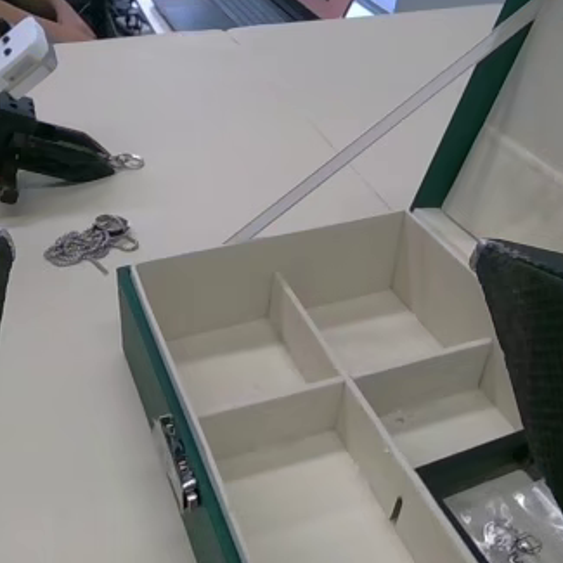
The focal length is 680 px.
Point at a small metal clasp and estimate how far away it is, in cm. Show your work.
Pixel: (172, 452)
Endpoints: (159, 418), (193, 509)
Span in pixels = √((193 − 159)² + (509 − 418)²) = 97 px
Real span ≈ 3.5 cm
Depth = focal length × real span ÷ span in pixels = 680 × 3.5 ÷ 97 = 24.5 cm
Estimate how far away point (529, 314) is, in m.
0.09
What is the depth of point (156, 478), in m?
0.30
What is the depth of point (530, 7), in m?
0.34
